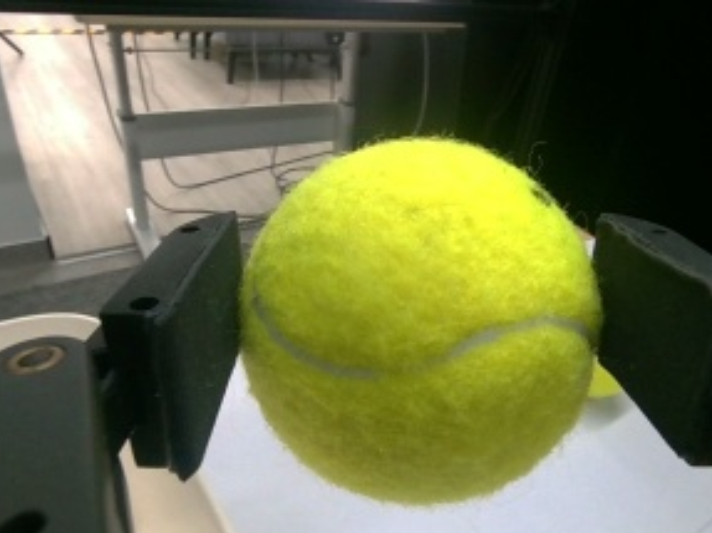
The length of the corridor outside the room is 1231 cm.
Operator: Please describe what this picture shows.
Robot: A fuzzy yellow-green tennis ball is held between two black gripper jaws above a white surface, with a metal-framed table and loose cables in the background.
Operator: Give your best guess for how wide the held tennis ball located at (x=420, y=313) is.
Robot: Around 6.7 cm.
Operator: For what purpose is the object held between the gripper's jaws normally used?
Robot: Playing tennis
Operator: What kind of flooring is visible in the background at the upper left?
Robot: The floor in the background has a light, wood-like finish.
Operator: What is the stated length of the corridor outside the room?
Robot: The corridor outside the room is stated to be 1231 cm long.
